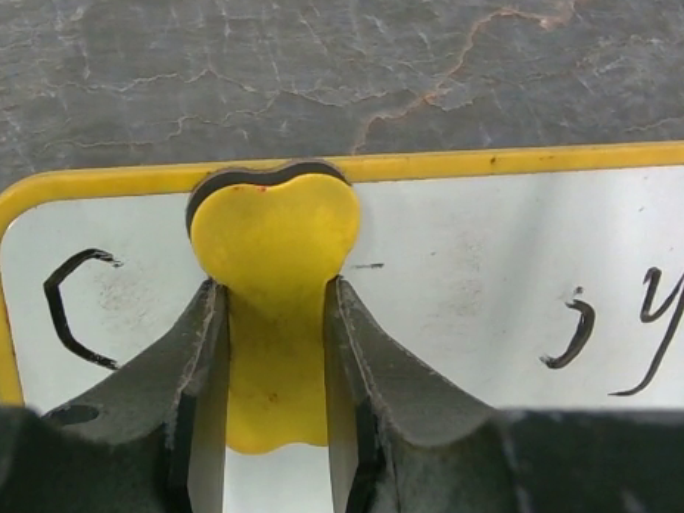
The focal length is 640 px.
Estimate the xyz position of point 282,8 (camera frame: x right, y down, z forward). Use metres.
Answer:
(-0.033, -0.138, 0.345)

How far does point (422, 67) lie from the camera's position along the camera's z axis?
14.01 inches

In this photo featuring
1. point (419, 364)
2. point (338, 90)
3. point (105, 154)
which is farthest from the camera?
point (338, 90)

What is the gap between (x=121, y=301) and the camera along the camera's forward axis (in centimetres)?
15.2

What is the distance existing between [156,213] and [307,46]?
0.224 meters

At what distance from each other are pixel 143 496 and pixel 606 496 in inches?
1.38

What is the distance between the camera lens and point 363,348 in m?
0.103

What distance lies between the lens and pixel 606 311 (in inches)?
7.25

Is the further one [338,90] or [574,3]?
[574,3]

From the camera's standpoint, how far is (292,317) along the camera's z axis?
0.145 metres

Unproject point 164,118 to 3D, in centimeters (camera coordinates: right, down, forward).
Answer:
(-9.0, -7.0, 31.2)

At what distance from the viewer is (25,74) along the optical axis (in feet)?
0.987

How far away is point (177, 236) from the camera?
5.89 inches

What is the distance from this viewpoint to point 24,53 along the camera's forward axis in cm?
30.3

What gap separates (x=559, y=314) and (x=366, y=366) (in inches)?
4.01

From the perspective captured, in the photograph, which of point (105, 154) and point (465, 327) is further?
point (105, 154)

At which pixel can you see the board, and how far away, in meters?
[490, 294], 0.177 meters

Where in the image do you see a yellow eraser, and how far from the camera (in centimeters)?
[273,242], 13.7 centimeters

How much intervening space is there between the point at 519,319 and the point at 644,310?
36 mm
